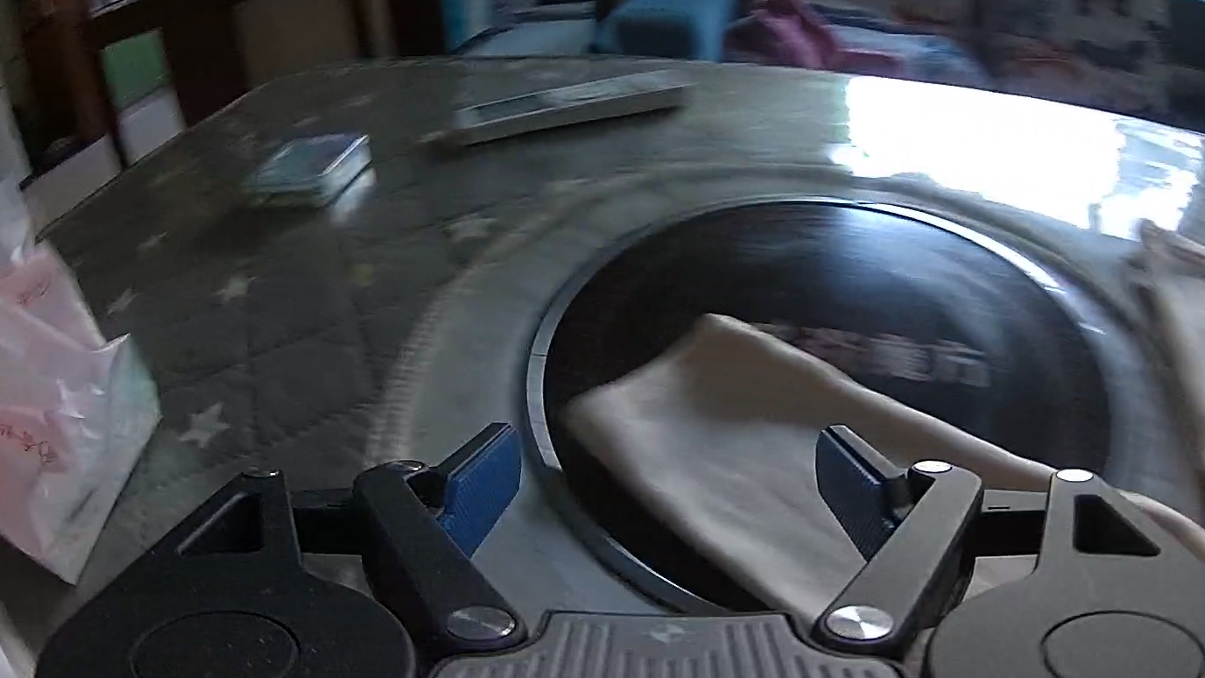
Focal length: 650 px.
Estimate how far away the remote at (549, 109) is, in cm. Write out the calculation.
Actual size: about 17.1 cm
Edge pixels: (451, 127), (689, 84)
Apparent size = sqrt((689 - 451)^2 + (127 - 84)^2) = 242 px
Depth = focal length * actual size / apparent size = 650 * 17.1 / 242 = 45.9 cm
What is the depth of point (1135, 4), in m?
1.425
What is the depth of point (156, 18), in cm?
173.3
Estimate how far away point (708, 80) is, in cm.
51.5
